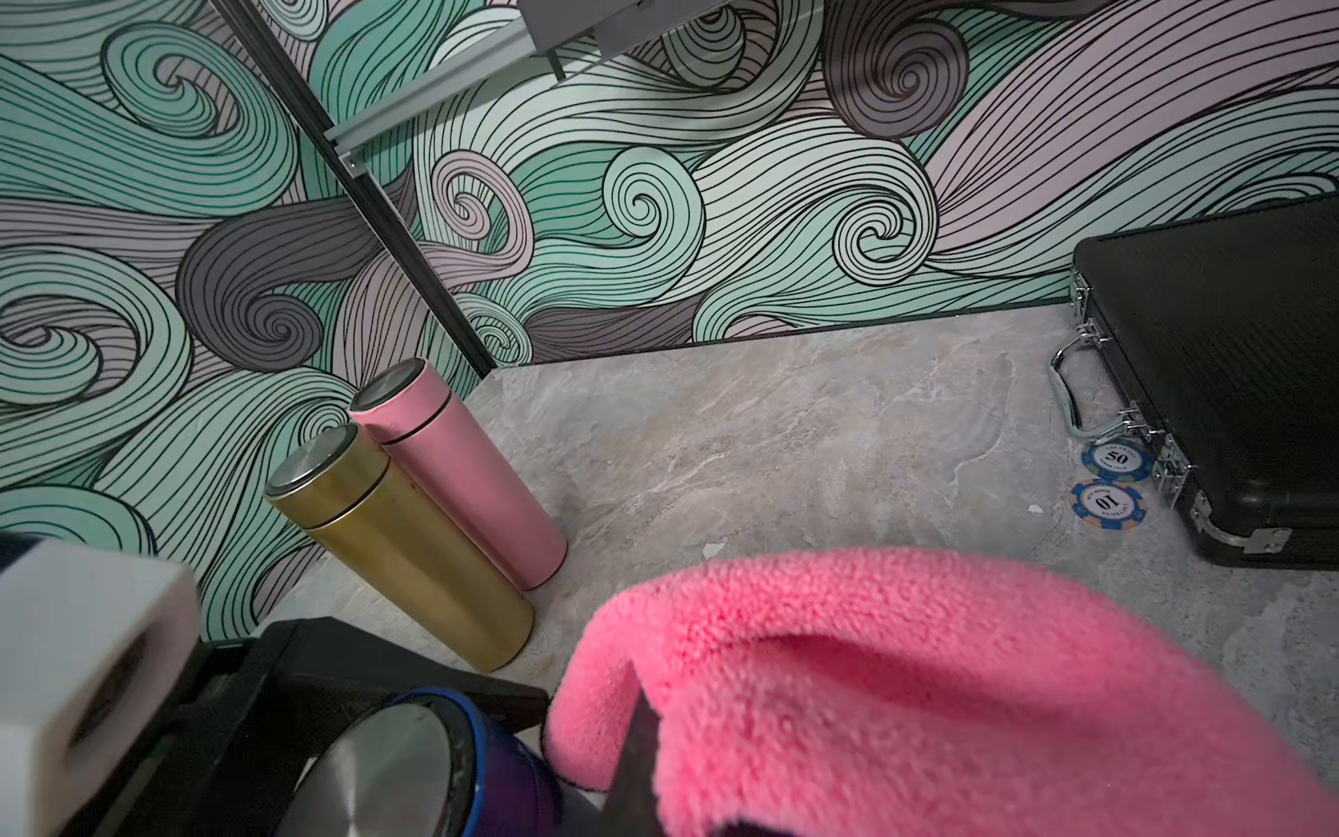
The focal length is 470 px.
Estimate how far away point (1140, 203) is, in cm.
45.5
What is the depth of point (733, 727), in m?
0.06
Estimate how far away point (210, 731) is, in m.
0.12
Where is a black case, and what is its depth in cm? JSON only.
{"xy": [1206, 300], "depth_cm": 34.5}
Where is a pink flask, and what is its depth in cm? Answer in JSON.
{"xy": [406, 408], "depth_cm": 34.1}
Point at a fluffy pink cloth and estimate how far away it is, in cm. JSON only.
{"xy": [964, 742], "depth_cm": 6.3}
